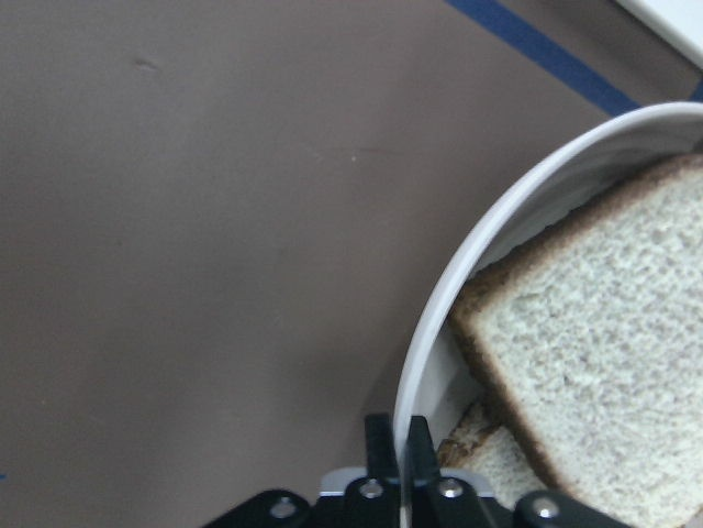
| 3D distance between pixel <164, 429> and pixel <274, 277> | 3.1 inches |
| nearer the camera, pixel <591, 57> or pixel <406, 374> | pixel <406, 374> |
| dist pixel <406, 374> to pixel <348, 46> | 4.7 inches |
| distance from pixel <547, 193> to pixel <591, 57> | 3.2 inches |
